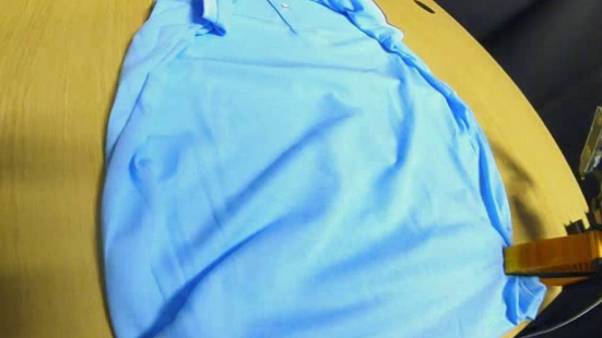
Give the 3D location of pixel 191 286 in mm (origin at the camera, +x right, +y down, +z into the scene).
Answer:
(-49, 60, 146)

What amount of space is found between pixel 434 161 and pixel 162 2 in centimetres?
28.0

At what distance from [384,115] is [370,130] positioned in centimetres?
3.5

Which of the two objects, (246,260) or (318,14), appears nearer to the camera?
(246,260)

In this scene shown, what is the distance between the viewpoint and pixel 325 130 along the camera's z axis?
246 millimetres

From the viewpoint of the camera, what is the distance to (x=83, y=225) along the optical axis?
0.463 ft

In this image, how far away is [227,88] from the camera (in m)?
0.232

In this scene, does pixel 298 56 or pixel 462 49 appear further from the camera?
pixel 462 49

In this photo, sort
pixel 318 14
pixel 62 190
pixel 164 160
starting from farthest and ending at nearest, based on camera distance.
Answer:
pixel 318 14, pixel 164 160, pixel 62 190

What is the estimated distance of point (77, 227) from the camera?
139mm

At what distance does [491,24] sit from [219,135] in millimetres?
993

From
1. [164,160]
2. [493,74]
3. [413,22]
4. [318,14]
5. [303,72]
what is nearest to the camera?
[164,160]

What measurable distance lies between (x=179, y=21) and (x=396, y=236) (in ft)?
0.798

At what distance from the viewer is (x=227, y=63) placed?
9.79 inches

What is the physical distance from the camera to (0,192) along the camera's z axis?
0.128 m

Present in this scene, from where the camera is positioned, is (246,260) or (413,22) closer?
(246,260)

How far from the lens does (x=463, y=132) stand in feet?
1.155

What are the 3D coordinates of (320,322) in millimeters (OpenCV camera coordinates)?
(12, 86, 162)

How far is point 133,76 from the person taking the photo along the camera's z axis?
0.199 meters

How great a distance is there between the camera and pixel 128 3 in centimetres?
25.9

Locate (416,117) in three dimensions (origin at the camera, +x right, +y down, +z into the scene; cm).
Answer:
(10.9, -5.7, 31.6)

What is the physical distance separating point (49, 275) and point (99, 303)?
28 mm

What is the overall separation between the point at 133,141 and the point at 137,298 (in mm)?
93
